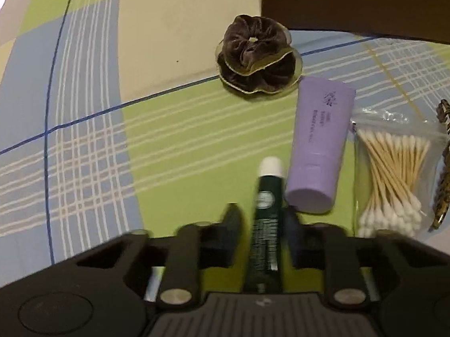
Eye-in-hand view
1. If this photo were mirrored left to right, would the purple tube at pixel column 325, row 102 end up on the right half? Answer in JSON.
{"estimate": "no"}
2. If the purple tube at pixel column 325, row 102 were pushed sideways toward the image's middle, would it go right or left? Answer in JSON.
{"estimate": "left"}
